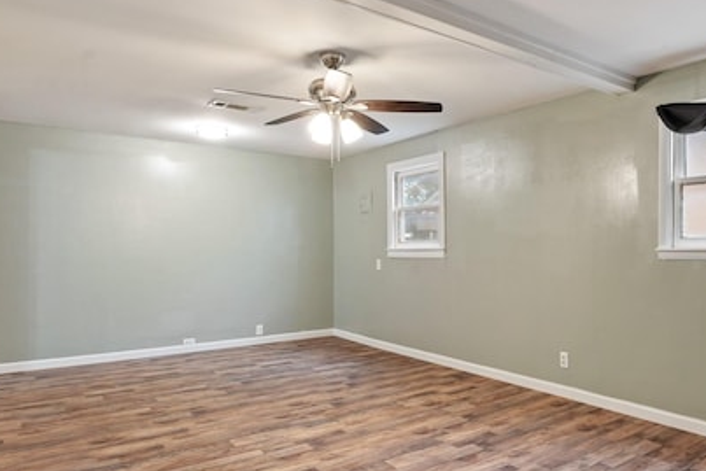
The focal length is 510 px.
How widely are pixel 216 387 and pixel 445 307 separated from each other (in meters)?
2.32

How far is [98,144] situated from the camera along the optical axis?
19.3 feet

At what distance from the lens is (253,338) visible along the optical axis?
6595mm

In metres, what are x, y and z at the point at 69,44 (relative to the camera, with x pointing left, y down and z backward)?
(1.66, -1.13, -3.42)

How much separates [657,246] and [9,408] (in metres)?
4.94

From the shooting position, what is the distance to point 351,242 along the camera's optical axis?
6.87 m

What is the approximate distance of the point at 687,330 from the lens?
3.13m

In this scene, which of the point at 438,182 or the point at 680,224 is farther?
the point at 438,182

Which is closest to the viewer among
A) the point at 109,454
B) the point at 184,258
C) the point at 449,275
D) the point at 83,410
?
the point at 109,454

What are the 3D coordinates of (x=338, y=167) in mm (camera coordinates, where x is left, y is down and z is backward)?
(146, -910, -7109)

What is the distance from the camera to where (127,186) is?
599cm

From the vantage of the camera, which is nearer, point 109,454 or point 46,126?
point 109,454

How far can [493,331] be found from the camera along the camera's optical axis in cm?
464

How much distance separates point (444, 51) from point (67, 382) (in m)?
4.38

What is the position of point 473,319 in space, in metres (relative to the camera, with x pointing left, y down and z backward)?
(-1.20, 0.83, -4.88)

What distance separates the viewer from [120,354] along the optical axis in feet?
19.3

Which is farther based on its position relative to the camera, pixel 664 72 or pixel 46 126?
pixel 46 126

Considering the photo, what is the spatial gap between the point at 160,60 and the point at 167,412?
2498 mm

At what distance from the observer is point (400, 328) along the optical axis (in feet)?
19.4

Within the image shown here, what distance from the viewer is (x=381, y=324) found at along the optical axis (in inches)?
245

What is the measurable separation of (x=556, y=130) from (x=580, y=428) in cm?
235

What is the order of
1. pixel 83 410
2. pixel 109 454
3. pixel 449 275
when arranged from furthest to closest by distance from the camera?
1. pixel 449 275
2. pixel 83 410
3. pixel 109 454

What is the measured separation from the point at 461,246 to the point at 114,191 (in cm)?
375
